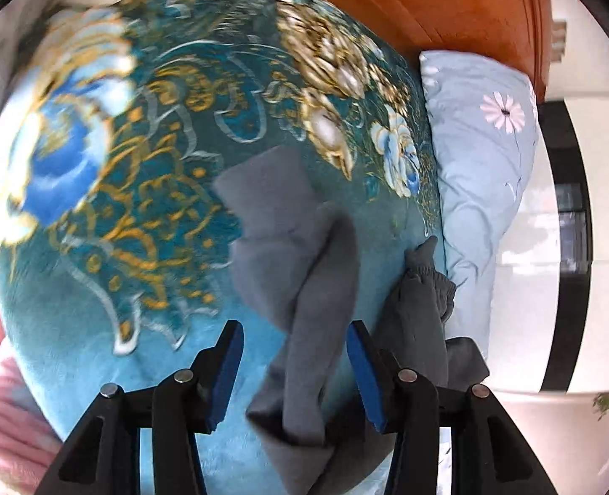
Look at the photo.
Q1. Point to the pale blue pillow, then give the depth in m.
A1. (484, 160), 0.545 m

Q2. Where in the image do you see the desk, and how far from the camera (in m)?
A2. I don't see the desk anywhere in the frame.

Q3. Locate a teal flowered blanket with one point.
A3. (126, 265)

